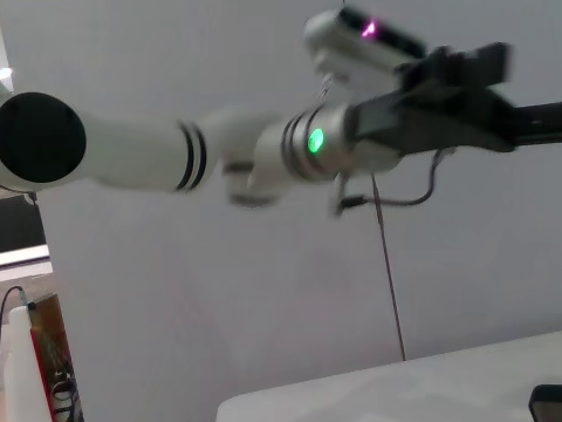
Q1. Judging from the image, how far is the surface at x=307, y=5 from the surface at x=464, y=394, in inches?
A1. 17.6 inches

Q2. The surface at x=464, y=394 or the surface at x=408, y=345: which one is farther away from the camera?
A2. the surface at x=408, y=345

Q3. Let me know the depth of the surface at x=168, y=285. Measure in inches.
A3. 32.6 inches

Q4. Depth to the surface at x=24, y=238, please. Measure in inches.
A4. 84.4 inches

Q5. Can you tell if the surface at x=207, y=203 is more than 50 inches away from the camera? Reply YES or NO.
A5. NO

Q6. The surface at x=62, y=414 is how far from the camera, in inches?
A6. 62.3 inches

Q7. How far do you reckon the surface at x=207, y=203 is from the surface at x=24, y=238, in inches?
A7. 58.6 inches

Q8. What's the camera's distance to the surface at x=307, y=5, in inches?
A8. 30.7 inches

